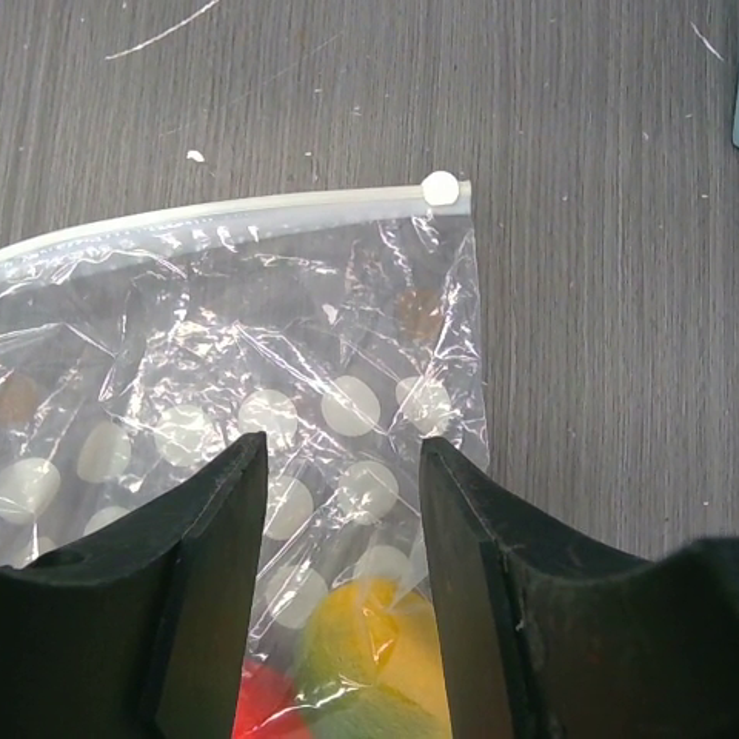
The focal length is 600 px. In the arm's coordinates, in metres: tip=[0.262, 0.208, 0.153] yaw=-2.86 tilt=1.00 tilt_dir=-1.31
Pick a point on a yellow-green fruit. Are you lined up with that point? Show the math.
Yellow-green fruit: pixel (370, 676)
Where the gripper would land, going straight down: (341, 446)
Gap right in the image ≈ 0.009 m
Gap up in the image ≈ -0.081 m
Image right, in the arm's axes = (cos(yaw), sin(yaw)) = (cos(-2.86), sin(-2.86)) = (-0.961, -0.278)
Image up, in the arm's axes = (-sin(yaw), cos(yaw)) = (0.278, -0.961)
Move = gap right × image right + gap up × image up = 0.009 × (-0.961, -0.278) + (-0.081) × (0.278, -0.961) = (-0.031, 0.075) m
Goal = tip + move = (0.262, 0.208) + (-0.031, 0.075) = (0.231, 0.283) m
Distance to move = √((-0.031)² + 0.075²) = 0.081 m
Lined up (within 0.02 m)? 0.081 ≥ 0.02, so no
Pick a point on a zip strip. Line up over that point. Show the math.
Zip strip: pixel (325, 208)
Where the gripper would land, going straight down: (341, 446)
Gap right in the image ≈ -0.007 m
Gap up in the image ≈ 0.097 m
Image right, in the arm's axes = (cos(yaw), sin(yaw)) = (cos(-2.86), sin(-2.86)) = (-0.961, -0.278)
Image up, in the arm's axes = (-sin(yaw), cos(yaw)) = (0.278, -0.961)
Move = gap right × image right + gap up × image up = -0.007 × (-0.961, -0.278) + 0.097 × (0.278, -0.961) = (0.034, -0.091) m
Goal = tip + move = (0.262, 0.208) + (0.034, -0.091) = (0.296, 0.117) m
Distance to move = √(0.034² + (-0.091)²) = 0.097 m
Already lined up (within 0.02 m)? 0.097 ≥ 0.02, so no
